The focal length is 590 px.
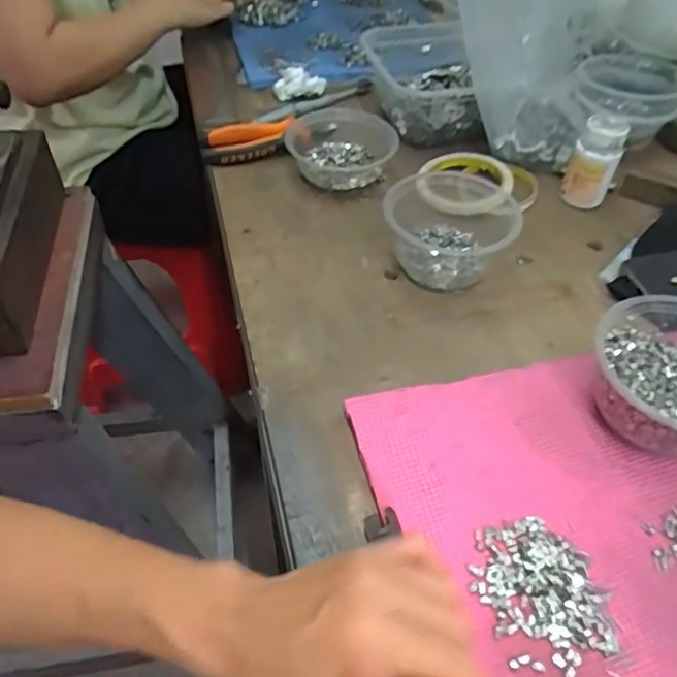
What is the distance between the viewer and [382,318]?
1.626ft

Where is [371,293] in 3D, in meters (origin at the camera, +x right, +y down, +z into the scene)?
(0.028, -0.039, 0.513)

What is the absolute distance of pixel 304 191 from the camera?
1.973 feet

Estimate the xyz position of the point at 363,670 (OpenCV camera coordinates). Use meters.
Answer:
(0.010, 0.134, 0.240)

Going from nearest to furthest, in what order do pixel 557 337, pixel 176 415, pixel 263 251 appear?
pixel 557 337 < pixel 263 251 < pixel 176 415

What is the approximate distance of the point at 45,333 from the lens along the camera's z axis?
51.8 cm

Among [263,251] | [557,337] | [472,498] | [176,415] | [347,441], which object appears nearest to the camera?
[472,498]

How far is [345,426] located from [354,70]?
52.0 centimetres

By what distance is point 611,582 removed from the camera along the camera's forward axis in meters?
0.341

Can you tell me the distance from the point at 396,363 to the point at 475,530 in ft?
0.487

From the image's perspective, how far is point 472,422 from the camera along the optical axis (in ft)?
1.350

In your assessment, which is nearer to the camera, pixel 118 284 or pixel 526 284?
pixel 526 284

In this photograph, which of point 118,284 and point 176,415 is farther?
point 176,415

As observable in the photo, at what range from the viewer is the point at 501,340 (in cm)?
47.9

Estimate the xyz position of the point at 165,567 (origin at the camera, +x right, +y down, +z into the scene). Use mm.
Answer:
(-89, 117, 304)

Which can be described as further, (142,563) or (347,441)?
(347,441)

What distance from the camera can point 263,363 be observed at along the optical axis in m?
0.458

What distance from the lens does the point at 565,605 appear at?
32.9cm

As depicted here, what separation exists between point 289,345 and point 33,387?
0.209 meters

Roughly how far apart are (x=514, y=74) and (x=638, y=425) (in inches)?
15.21

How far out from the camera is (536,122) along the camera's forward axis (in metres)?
0.618

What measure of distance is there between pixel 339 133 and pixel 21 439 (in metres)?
0.432

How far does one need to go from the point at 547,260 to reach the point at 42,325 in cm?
45.8
